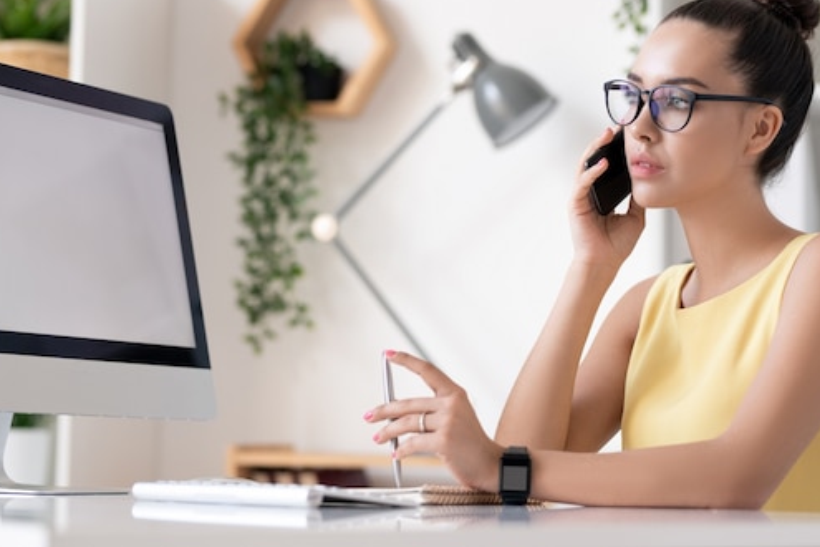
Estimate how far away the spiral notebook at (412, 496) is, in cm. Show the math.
Edges: (325, 495), (500, 496)
Real size ≈ 14.3 cm
Size in the image = sqrt((500 - 325)^2 + (496 - 495)^2) = 175 px
Focal length ≈ 1640 px
Distance = focal length * real size / size in the image = 1640 * 14.3 / 175 = 134.0 cm
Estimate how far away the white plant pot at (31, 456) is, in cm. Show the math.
Edges: (28, 428), (28, 484)
Real size ≈ 11.3 cm
Size in the image = 484 - 428 = 56 px
Distance = focal length * real size / size in the image = 1640 * 11.3 / 56 = 330.9 cm
